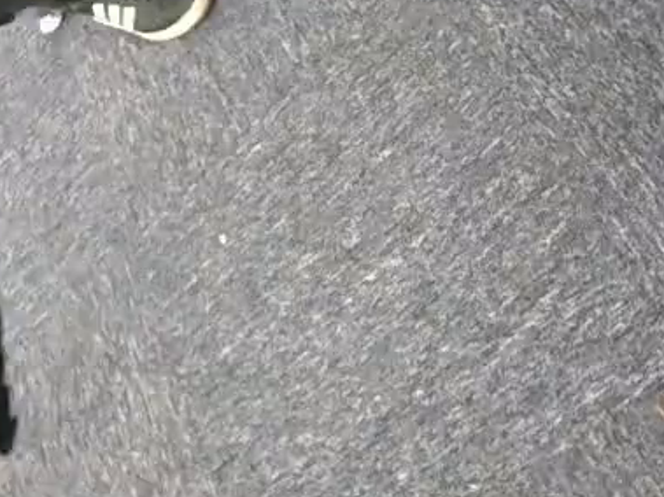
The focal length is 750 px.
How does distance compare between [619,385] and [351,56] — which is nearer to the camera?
[619,385]

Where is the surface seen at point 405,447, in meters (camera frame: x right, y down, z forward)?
(0.061, 0.160, 0.613)

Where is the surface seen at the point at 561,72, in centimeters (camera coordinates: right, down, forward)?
(18.8, -14.4, 58.9)

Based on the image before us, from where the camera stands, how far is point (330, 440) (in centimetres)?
65.5

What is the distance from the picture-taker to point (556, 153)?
0.581 meters

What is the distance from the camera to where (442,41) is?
25.92 inches

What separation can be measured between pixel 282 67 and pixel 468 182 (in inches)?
9.95

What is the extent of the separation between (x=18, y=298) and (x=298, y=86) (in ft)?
1.426

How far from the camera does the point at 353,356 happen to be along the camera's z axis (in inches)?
25.80

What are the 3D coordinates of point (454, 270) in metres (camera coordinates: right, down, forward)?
(0.102, 0.018, 0.614)

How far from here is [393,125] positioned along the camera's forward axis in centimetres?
67.3

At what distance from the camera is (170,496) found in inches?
29.38

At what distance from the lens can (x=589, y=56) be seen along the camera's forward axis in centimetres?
57.7

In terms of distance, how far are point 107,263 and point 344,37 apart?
14.13 inches

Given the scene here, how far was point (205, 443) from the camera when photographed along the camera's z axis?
0.731m

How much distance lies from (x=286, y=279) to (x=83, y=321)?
273 millimetres

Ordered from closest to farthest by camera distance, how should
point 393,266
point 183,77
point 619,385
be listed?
1. point 619,385
2. point 393,266
3. point 183,77

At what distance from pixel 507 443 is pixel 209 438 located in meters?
0.297

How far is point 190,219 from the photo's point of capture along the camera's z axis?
79.4 centimetres

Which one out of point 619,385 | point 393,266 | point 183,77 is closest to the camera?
point 619,385

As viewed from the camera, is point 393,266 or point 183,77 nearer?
point 393,266

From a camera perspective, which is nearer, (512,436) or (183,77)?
(512,436)

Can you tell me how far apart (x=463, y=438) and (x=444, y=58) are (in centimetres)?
32.5
